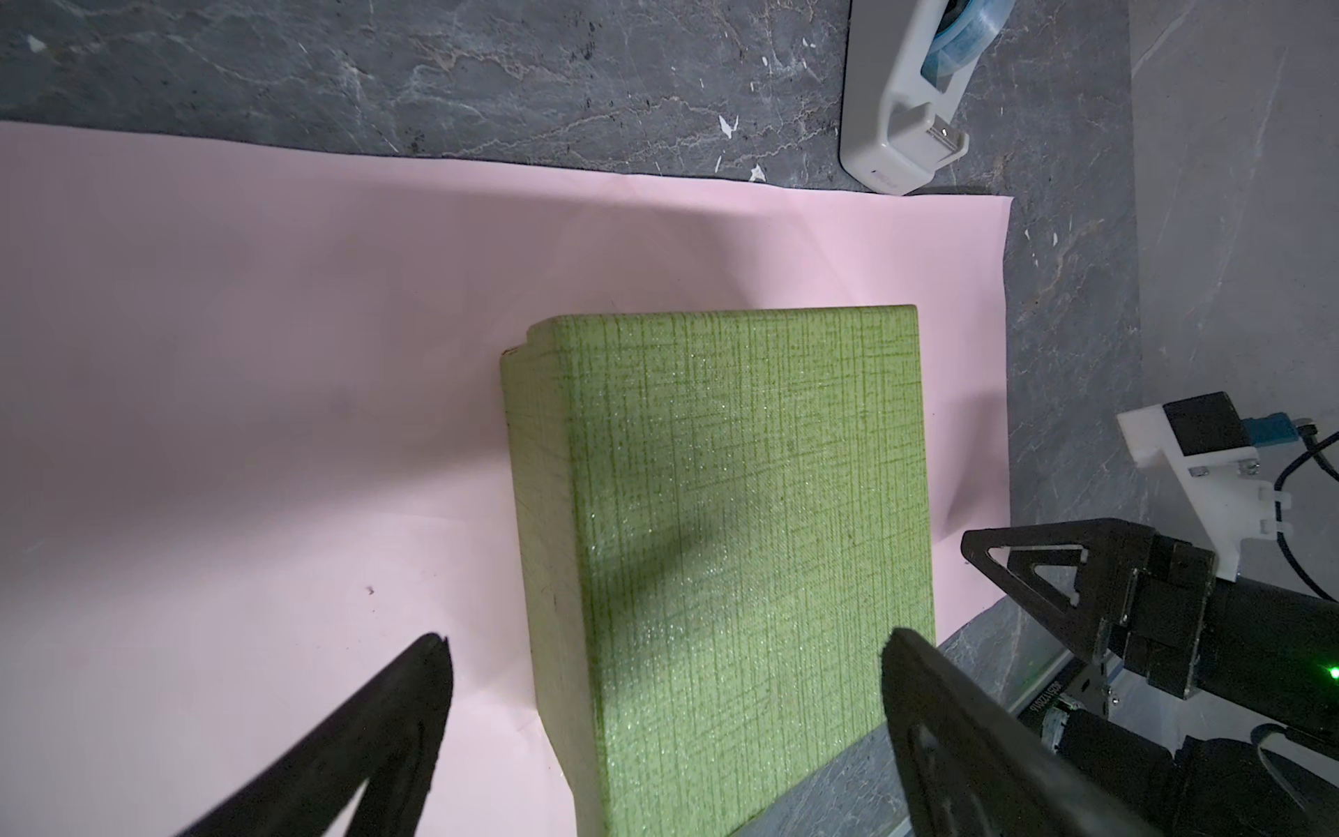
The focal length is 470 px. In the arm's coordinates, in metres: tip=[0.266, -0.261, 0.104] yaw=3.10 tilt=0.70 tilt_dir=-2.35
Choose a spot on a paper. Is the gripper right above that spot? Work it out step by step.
Paper: at (262, 312)
Where the gripper would land: (629, 634)
Error right in the picture ≈ -0.080 m
Error up in the picture ≈ 0.075 m
Picture right, in the arm's axes = (cos(yaw), sin(yaw)) = (cos(3.10), sin(3.10)) = (-0.999, 0.042)
Picture up, in the arm's axes = (-sin(yaw), cos(yaw)) = (-0.042, -0.999)
Move = error right · picture right + error up · picture up = -0.080 · (-0.999, 0.042) + 0.075 · (-0.042, -0.999) = (0.077, -0.078) m
Target = tip + move = (0.266, -0.261) + (0.077, -0.078) = (0.343, -0.339) m
Distance to move = √(0.077² + (-0.078)²) = 0.110 m
Lined up (within 0.02 m)? 0.110 ≥ 0.02, so no
